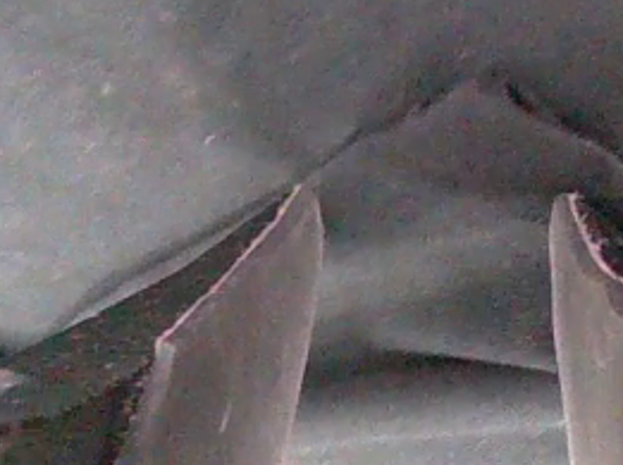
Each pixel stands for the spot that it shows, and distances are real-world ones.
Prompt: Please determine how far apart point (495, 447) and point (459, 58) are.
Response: 91 mm

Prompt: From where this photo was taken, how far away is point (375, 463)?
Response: 205 mm

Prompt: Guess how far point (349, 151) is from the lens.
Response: 149 mm

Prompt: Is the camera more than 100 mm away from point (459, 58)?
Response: Yes

